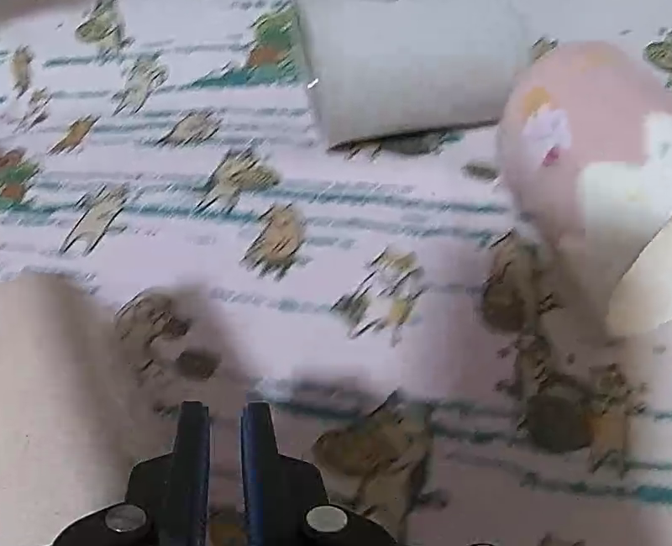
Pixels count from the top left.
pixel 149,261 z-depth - 226 mm.
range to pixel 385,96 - 226 mm.
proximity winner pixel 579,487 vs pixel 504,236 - Pixel 579,487.
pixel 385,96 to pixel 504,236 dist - 81 mm.
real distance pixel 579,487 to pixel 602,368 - 48 mm.
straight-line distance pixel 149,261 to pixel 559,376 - 181 mm.
